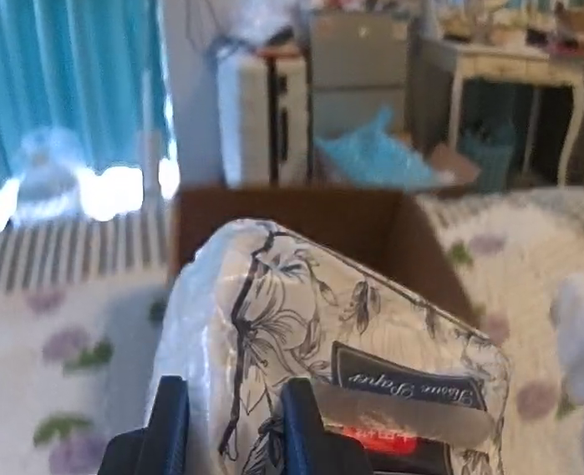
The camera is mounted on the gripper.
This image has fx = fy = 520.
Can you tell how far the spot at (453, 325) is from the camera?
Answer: 17.5 cm
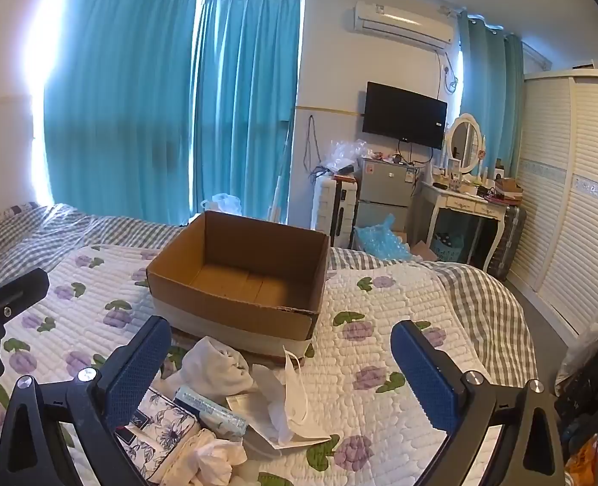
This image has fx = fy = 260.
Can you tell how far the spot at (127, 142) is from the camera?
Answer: 128.3 cm
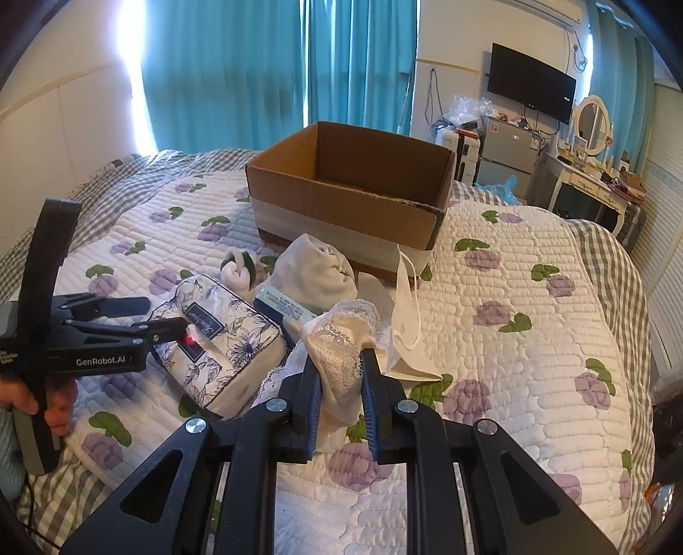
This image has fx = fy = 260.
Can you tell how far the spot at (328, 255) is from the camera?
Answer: 22.0 cm
